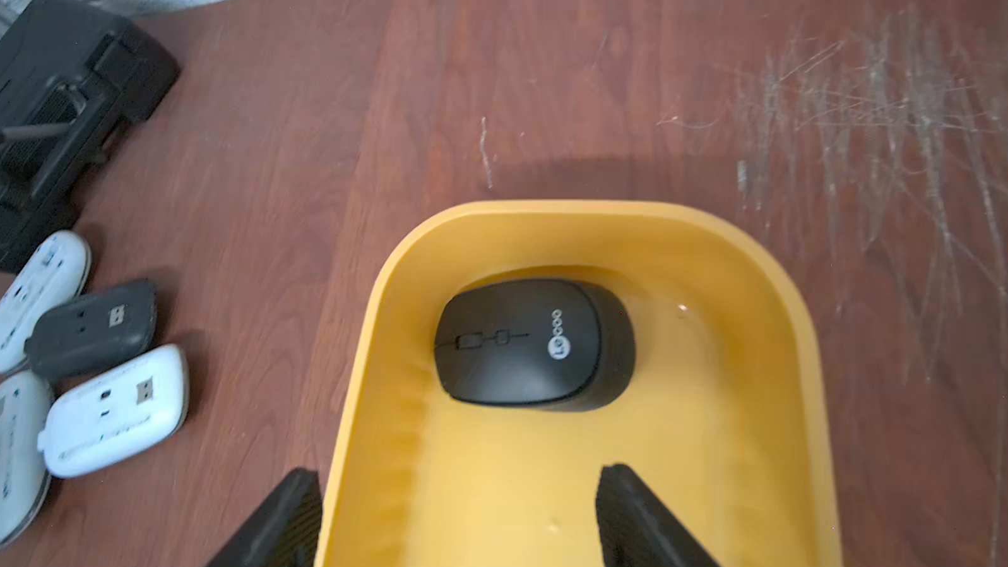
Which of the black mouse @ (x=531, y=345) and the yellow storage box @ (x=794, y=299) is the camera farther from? the black mouse
